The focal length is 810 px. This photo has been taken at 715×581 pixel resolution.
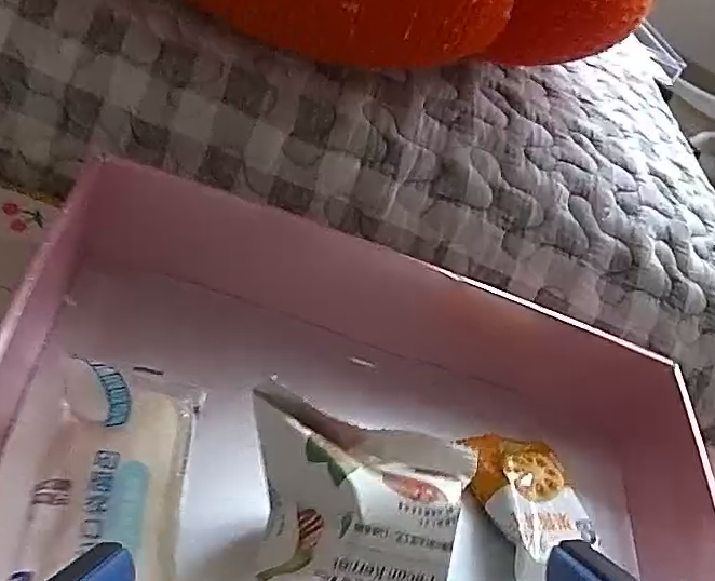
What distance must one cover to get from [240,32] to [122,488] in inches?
7.32

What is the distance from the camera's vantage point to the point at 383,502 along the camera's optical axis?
7.90 inches

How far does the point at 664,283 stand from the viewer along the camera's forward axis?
1.191 feet

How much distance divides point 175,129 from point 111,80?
0.033 metres

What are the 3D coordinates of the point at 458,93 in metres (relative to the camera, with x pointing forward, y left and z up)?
(0.363, -0.047, 0.091)

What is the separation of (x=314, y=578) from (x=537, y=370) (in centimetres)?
16.5

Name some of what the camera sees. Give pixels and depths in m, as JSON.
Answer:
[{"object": "grey checked quilt", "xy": [132, 66], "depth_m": 0.304}, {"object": "white-and-blue packet", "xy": [121, 487], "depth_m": 0.208}, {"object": "white pecan packet", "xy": [359, 552], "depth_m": 0.197}, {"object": "orange biscuit packet", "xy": [526, 503], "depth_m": 0.275}, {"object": "pink box", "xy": [348, 266], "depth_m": 0.304}]

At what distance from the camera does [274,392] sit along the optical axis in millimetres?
220

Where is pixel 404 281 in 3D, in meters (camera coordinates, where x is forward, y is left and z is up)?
(0.307, -0.018, 0.004)

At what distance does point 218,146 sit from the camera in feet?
1.028

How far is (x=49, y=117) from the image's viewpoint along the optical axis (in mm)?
296

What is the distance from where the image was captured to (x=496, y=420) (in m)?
0.323

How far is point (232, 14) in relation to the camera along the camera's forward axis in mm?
294

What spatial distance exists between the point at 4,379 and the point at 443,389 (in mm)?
177

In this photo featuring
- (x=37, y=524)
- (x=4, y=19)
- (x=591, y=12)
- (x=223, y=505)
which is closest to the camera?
(x=37, y=524)

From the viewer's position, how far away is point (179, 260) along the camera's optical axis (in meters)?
0.299

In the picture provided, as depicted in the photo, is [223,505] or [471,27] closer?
[223,505]

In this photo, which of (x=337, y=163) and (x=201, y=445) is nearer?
(x=201, y=445)
